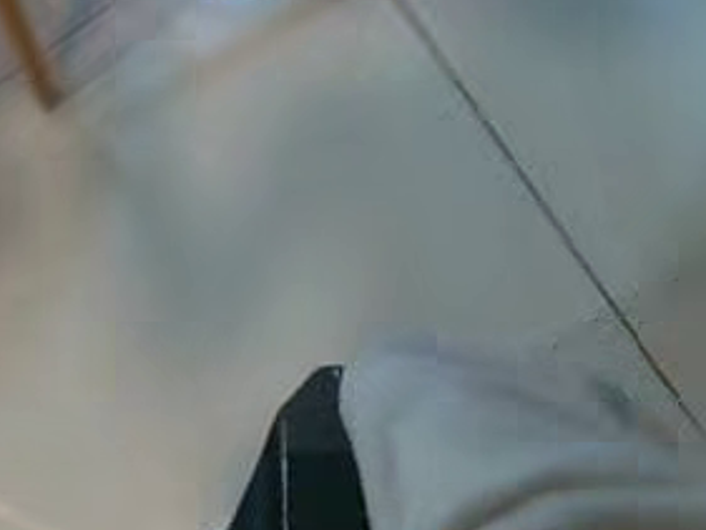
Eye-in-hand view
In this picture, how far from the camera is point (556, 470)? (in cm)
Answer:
Approximately 7.5 cm.
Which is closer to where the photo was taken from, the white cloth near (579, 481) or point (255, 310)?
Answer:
I'd say the white cloth near (579, 481).
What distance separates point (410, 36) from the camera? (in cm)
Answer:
Close to 94.4 cm.
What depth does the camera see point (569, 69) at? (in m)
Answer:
Roughly 0.892 m from the viewpoint.
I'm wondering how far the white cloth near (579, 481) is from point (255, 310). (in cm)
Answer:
I'd say 82.6 cm.
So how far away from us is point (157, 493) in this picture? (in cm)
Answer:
About 86.4 cm.
